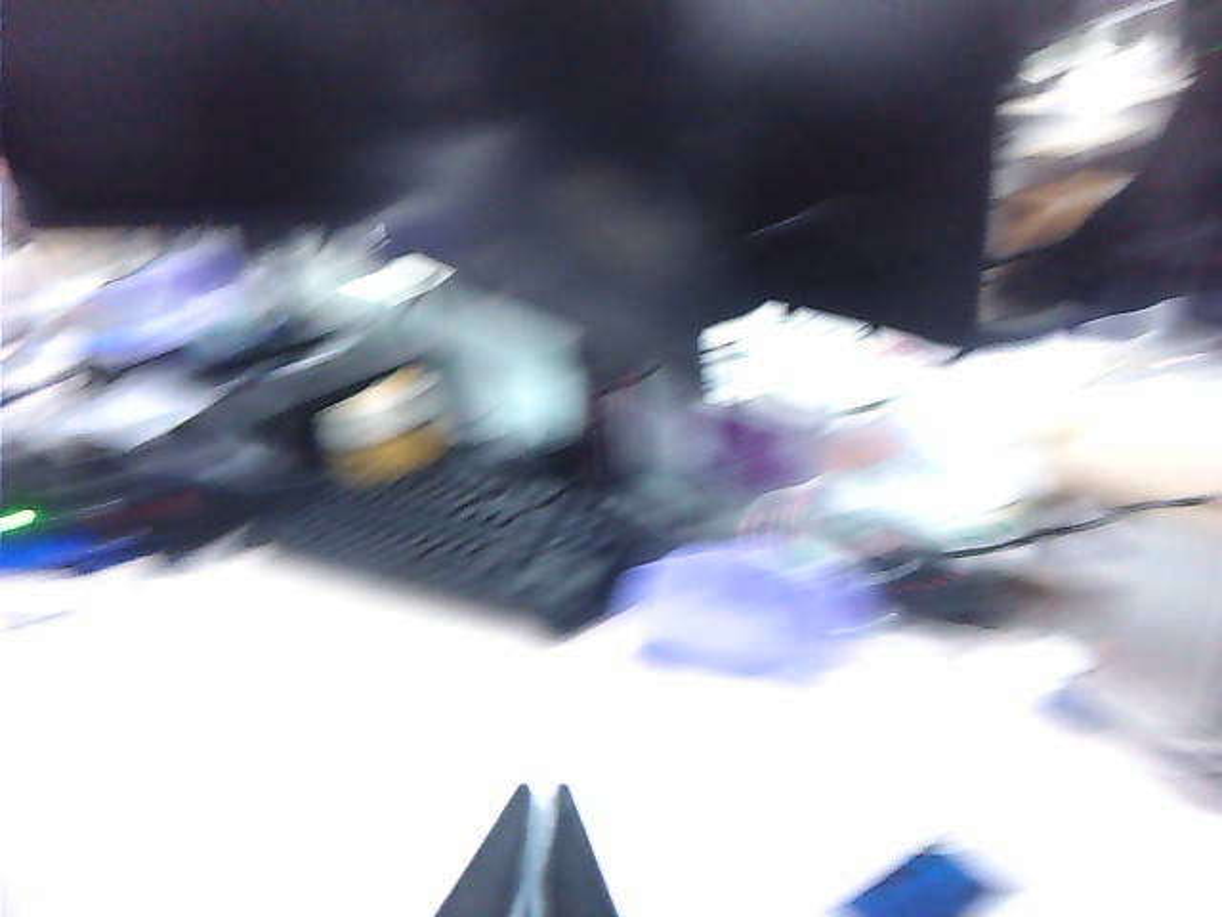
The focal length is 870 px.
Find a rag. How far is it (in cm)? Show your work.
Pixel: (747, 602)
Edges: (616, 597), (887, 615)
Size in the image = sqrt((887 - 616)^2 + (615 - 597)^2) = 272 px
Actual size: about 22.5 cm
Distance = focal length * actual size / size in the image = 870 * 22.5 / 272 = 72.0 cm
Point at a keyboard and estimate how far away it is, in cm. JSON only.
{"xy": [459, 535], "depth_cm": 79.3}
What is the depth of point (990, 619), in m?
0.664
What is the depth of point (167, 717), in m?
0.672
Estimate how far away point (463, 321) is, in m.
1.032
